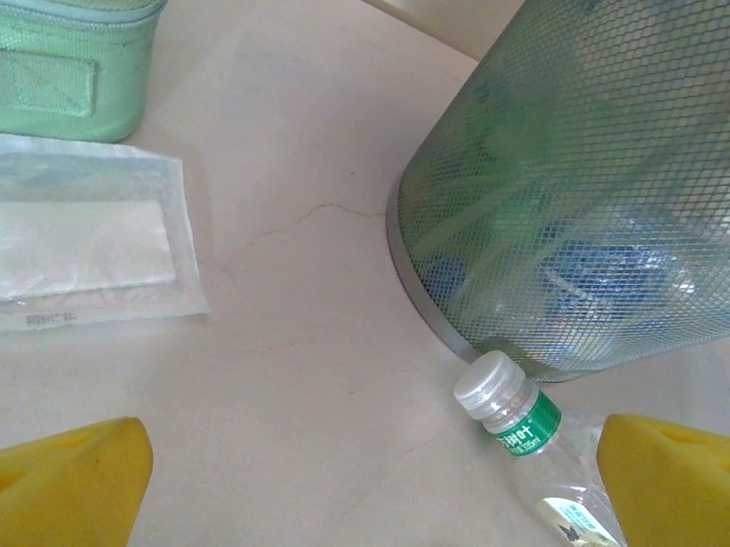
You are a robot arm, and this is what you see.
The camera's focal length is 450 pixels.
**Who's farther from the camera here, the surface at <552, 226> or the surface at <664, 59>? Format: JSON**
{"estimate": "surface at <552, 226>"}

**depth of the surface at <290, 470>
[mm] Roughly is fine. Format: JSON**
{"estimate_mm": 216}

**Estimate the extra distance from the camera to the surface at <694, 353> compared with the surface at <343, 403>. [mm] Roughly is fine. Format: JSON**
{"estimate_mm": 212}

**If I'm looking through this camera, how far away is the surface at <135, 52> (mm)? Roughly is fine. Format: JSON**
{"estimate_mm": 212}

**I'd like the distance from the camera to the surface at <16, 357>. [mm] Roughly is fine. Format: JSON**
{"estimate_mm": 185}

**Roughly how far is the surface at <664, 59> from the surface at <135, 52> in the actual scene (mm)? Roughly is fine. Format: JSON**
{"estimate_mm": 227}

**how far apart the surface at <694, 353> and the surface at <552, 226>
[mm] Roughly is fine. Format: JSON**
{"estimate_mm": 364}

